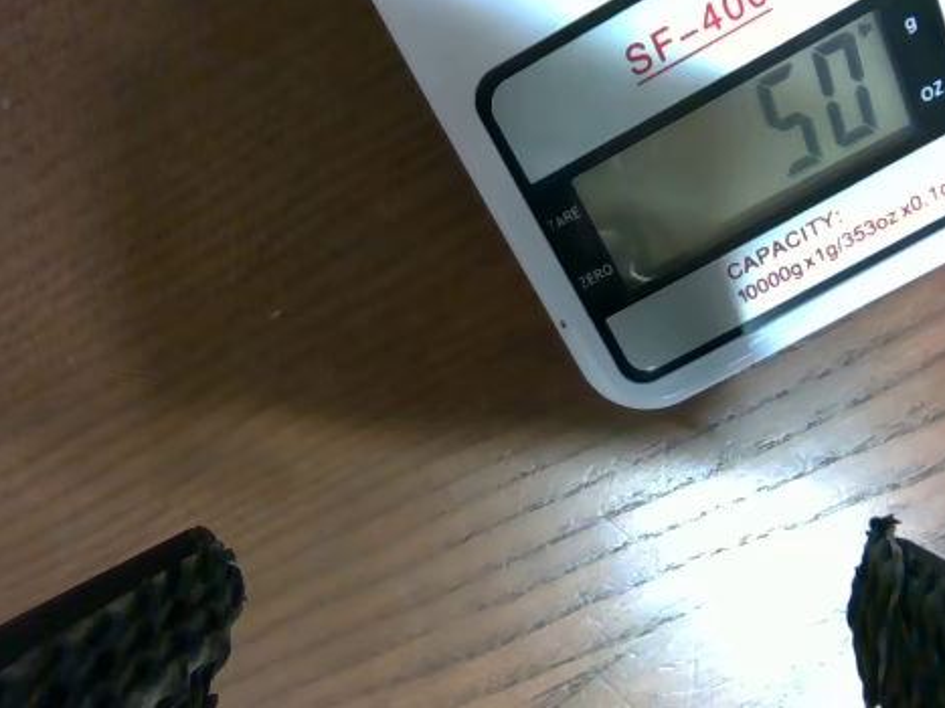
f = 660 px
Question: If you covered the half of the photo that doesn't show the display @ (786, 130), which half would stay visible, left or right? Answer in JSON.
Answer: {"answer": "right"}

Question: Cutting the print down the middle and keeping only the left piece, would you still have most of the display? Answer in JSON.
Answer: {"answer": "no"}

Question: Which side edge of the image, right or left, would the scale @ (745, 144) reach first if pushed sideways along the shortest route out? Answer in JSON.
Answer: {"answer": "right"}

